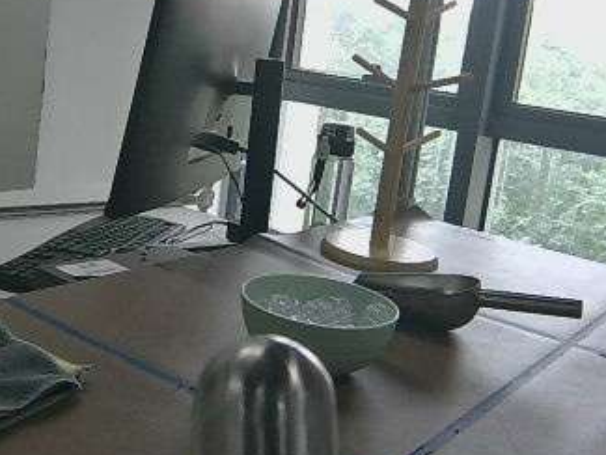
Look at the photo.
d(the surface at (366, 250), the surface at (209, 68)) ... 0.320 m.
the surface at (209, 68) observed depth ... 1.157 m.
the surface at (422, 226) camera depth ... 1.359 m.
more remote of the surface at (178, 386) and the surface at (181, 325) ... The surface at (181, 325).
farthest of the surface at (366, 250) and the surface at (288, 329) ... The surface at (366, 250).
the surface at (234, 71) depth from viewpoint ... 1.268 m.
